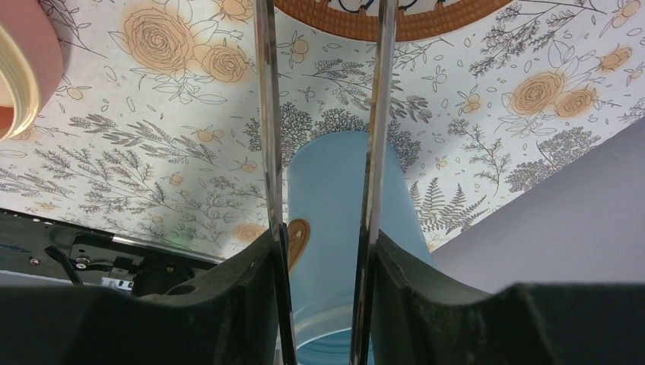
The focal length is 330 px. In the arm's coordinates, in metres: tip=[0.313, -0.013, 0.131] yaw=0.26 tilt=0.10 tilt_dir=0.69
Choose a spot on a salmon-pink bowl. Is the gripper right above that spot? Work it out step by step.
Salmon-pink bowl: at (30, 49)
Spot straight below the gripper: (308, 80)
Gap right in the image: about -0.142 m
Gap up in the image: about 0.048 m
Image right, in the arm's axes = (cos(yaw), sin(yaw)) = (cos(0.26), sin(0.26)) = (0.966, 0.257)
Image up, in the arm's axes = (-sin(yaw), cos(yaw)) = (-0.257, 0.966)
Move = gap right * image right + gap up * image up = -0.142 * (0.966, 0.257) + 0.048 * (-0.257, 0.966) = (-0.150, 0.010) m
Goal = tip + move = (0.313, -0.013) + (-0.150, 0.010) = (0.163, -0.003) m
Distance to move = sqrt((-0.150)^2 + 0.010^2) = 0.150 m
Lined up (within 0.02 m)? 0.150 >= 0.02, so no
